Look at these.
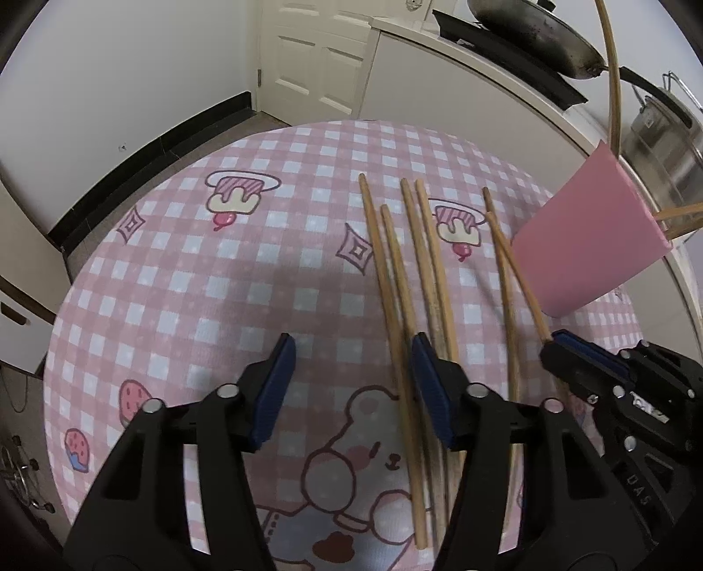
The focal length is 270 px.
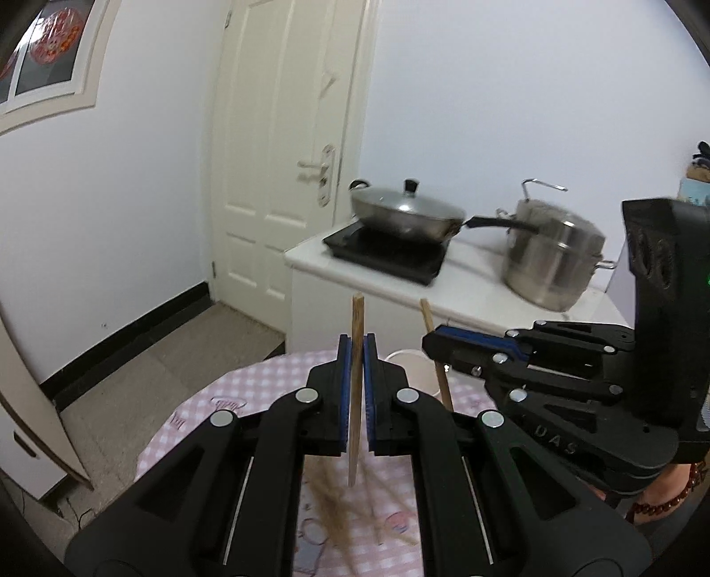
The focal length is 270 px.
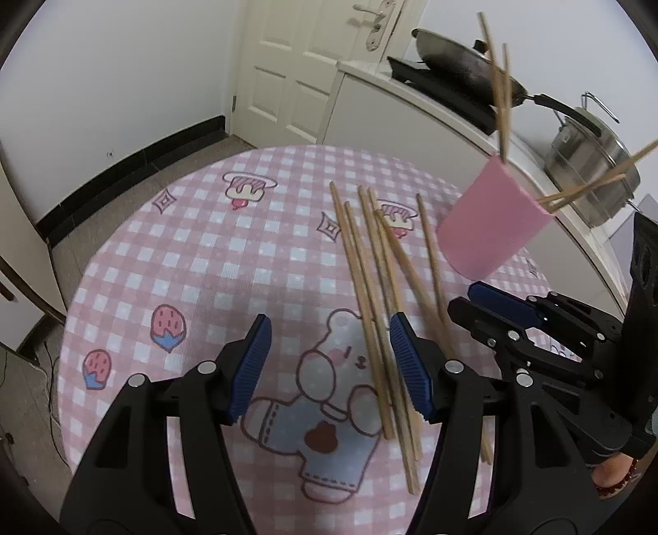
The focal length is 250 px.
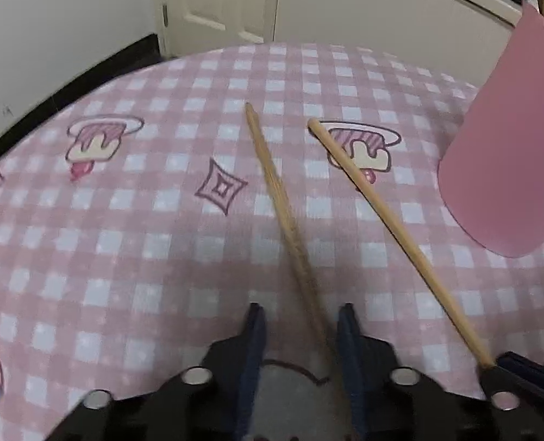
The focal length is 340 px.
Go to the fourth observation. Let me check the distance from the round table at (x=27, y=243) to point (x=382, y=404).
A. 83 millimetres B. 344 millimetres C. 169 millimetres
C

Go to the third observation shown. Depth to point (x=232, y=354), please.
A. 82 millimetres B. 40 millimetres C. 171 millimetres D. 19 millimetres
A

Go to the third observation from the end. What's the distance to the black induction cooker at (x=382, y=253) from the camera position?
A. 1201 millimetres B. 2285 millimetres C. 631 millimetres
C

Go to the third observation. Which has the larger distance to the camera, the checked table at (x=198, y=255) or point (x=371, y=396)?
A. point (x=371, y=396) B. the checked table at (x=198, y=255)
B

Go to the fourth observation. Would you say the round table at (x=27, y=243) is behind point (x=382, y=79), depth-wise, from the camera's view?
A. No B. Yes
A

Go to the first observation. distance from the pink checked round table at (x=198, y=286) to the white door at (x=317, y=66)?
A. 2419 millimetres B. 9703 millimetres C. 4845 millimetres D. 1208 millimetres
D

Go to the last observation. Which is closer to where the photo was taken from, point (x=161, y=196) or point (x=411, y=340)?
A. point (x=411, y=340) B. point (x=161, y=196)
A

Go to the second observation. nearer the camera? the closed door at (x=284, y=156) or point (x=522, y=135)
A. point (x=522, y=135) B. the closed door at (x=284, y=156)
A

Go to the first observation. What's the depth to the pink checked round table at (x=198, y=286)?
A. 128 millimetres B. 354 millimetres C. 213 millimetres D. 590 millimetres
A

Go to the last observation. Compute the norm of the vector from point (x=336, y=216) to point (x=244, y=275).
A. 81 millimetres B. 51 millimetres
B

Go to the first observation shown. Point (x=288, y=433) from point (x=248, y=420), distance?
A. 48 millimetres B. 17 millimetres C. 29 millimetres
A

